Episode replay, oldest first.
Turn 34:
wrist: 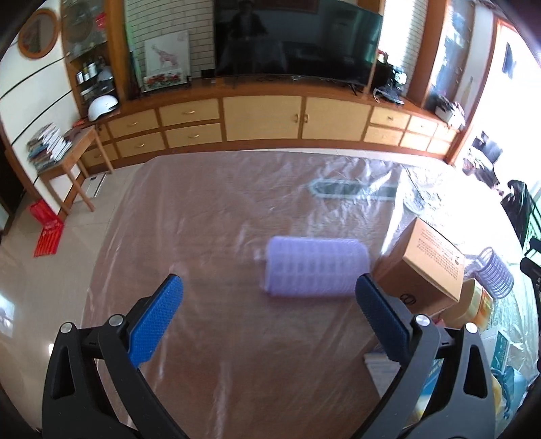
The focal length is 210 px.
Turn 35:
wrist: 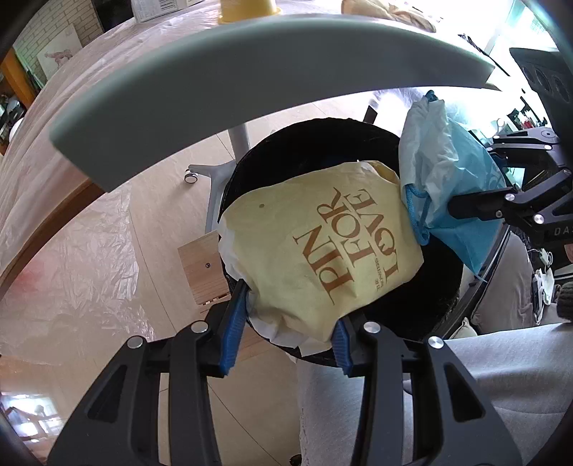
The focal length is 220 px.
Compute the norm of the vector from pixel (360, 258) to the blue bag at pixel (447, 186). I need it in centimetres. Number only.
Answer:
6.2
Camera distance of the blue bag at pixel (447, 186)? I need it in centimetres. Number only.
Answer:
8.9
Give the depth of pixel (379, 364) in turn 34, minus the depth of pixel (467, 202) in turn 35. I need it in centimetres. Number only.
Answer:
2.8
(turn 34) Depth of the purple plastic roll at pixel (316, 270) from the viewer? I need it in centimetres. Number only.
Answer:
12.9
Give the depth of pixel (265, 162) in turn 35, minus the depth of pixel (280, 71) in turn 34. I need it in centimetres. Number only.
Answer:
-106.3
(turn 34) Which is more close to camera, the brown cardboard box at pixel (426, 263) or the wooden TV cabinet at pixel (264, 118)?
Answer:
brown cardboard box
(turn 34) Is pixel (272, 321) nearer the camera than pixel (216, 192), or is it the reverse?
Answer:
pixel (272, 321)
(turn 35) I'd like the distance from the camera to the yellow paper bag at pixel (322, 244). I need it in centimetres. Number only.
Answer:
9.5
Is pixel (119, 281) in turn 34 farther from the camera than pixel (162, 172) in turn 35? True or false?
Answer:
False
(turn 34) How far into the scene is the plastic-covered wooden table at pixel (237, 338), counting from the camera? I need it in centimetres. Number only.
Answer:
12.5
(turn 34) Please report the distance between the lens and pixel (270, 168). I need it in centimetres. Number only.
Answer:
23.2
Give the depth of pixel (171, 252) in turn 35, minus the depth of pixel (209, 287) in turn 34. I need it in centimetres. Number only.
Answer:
74.8
